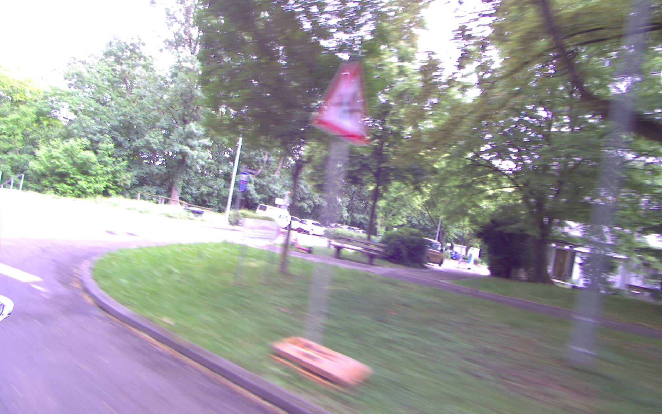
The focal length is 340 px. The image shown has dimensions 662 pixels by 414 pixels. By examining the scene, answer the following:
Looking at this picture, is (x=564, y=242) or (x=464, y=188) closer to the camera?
(x=464, y=188)

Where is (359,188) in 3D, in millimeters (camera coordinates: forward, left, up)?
(15166, -1216, 1204)

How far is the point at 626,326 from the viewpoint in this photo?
8387 millimetres

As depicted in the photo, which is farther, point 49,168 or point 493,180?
point 49,168

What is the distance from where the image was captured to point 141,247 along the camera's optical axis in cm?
865

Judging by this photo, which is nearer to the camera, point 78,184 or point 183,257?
point 183,257

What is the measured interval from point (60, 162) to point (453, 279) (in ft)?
83.5

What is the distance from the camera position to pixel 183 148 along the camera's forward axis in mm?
28755

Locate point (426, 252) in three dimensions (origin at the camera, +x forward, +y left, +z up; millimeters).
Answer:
(18890, -5224, -1907)

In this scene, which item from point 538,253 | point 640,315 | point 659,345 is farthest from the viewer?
point 538,253

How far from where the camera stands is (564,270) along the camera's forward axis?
1063 inches

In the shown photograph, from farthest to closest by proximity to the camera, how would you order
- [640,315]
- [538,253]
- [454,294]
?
[538,253], [640,315], [454,294]

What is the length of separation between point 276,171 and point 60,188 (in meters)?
21.1

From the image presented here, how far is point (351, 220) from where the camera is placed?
214 ft

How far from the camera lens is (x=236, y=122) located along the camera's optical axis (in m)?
8.05

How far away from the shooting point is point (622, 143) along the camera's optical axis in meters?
4.09

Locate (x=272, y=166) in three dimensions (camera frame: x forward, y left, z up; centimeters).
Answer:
(4560, 802, 638)

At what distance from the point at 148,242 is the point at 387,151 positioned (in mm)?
10013

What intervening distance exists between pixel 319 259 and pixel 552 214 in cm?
1227

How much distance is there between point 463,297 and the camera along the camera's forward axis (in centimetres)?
841

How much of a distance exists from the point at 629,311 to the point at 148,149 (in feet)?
107

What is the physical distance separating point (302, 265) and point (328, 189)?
771 cm

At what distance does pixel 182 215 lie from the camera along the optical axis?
2004 cm
